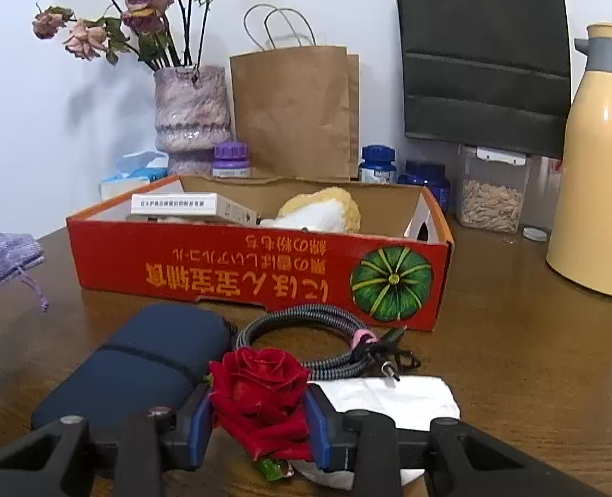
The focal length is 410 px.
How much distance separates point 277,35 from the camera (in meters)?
0.658

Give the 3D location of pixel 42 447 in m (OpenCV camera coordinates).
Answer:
(-0.056, 0.042, 0.065)

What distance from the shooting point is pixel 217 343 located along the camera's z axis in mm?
235

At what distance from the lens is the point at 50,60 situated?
0.770 m

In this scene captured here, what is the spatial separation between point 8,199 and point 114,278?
93.0cm

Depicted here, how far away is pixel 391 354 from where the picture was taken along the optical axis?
9.04 inches

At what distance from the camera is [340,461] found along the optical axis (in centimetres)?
8.8

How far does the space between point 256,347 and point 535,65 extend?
540 millimetres

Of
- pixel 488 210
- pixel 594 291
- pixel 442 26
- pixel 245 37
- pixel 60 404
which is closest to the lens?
pixel 60 404

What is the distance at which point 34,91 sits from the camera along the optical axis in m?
0.809

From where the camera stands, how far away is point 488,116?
1.693 feet

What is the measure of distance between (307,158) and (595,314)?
1.532 feet

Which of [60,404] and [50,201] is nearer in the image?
[60,404]

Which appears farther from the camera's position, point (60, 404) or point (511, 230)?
point (511, 230)

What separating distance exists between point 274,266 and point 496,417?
0.607 ft

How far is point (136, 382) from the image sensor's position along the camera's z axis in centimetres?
18.5

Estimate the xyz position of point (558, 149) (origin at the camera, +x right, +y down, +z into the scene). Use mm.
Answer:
(368, -153, 494)

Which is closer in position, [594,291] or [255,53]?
[594,291]

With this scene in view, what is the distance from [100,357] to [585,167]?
1.605 feet

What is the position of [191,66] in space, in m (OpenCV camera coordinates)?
(-0.175, -0.301, 0.591)

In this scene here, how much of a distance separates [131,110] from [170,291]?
2.009 feet

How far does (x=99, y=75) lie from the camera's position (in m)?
0.760

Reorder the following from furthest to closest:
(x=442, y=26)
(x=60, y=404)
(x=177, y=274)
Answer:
1. (x=442, y=26)
2. (x=177, y=274)
3. (x=60, y=404)
